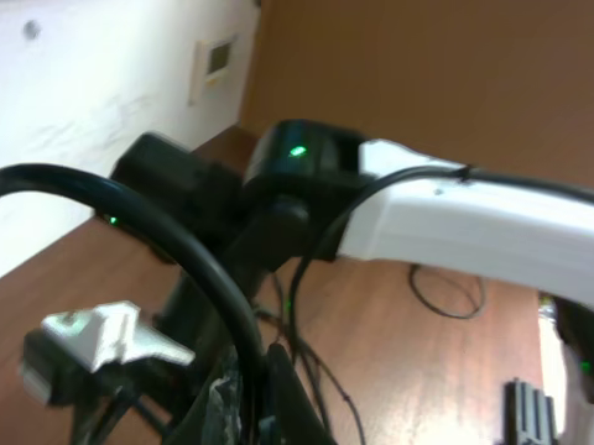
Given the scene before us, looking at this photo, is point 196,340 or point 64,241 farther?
point 64,241

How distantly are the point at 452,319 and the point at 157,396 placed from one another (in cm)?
64.9

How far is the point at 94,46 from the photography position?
513 millimetres

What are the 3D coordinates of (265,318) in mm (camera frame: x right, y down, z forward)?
(-51, 151, 632)

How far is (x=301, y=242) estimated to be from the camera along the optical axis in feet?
0.727

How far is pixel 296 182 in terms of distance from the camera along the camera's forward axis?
213mm

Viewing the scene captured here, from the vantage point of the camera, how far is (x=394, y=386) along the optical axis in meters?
0.616

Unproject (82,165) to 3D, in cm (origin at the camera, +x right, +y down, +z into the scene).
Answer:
(-33.5, -9.0, 59.9)

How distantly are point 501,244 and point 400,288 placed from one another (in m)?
0.562

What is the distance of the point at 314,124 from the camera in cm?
25.8

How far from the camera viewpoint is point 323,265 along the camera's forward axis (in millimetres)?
763

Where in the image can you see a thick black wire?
(114,204)

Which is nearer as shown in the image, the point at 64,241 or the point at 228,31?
the point at 64,241

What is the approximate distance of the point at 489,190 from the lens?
23.4 cm

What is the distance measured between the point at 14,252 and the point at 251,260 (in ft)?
1.643

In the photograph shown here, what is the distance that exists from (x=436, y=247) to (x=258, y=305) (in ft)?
1.451

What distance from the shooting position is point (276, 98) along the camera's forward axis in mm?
1000
